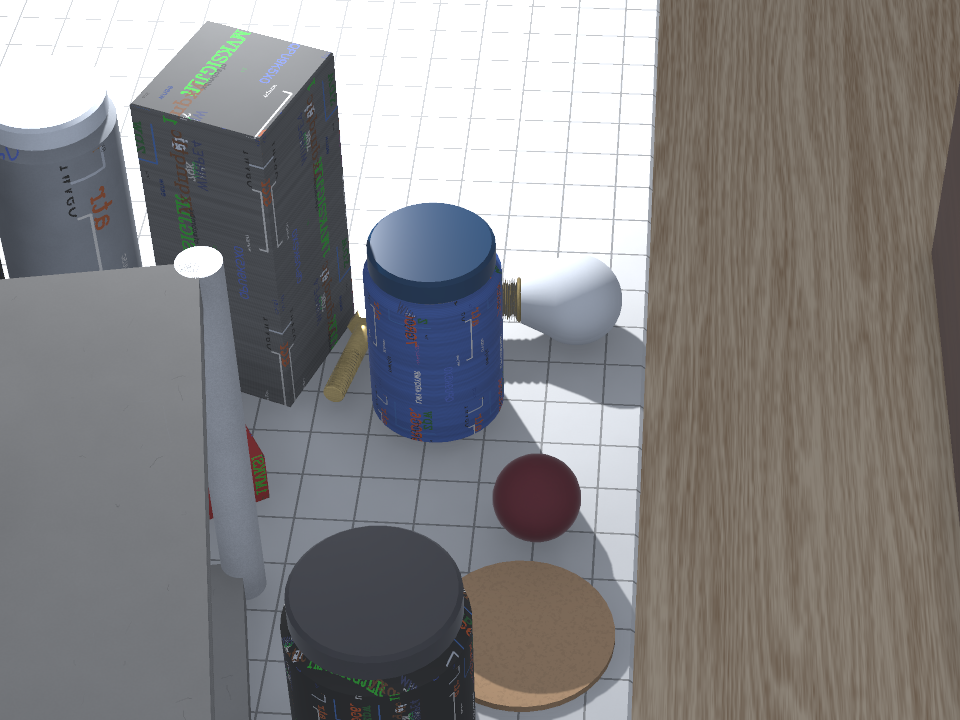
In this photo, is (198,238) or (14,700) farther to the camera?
(198,238)

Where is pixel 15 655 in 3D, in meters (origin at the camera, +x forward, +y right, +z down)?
(0.781, -0.168, 0.107)

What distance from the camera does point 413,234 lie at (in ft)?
3.603

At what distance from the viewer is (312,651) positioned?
89.5cm

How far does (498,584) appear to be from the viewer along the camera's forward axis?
1.075m

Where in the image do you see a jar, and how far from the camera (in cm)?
(434, 322), 108.4 cm

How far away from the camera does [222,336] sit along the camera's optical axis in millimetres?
956

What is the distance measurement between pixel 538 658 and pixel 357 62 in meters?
0.504

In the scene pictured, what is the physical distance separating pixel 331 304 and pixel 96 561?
393 mm

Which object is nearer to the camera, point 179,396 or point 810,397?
point 179,396

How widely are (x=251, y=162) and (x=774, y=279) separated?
1.263 meters

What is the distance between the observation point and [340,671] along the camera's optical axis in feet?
2.931

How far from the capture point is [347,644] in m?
0.891

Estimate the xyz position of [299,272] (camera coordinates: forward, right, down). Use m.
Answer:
(1.134, -0.095, -0.046)

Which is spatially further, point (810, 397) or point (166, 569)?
point (810, 397)

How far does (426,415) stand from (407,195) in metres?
0.215

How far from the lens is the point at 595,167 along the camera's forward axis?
131.8cm

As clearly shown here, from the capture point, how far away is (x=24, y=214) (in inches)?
45.94

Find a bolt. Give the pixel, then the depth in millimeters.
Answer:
[348,359], 1179 millimeters
